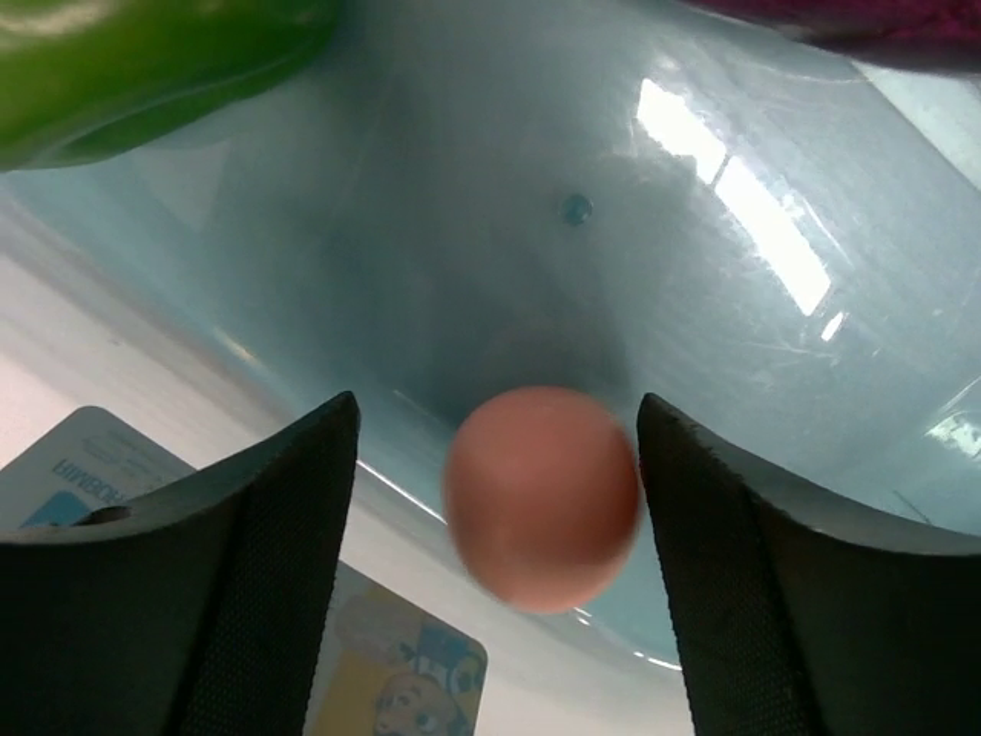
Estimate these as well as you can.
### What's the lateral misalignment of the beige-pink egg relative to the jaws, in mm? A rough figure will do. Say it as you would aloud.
right by ten millimetres

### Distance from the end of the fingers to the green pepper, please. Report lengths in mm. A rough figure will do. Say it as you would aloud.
one hundred two millimetres

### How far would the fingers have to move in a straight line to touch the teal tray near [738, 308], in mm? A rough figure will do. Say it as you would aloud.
sixty-six millimetres

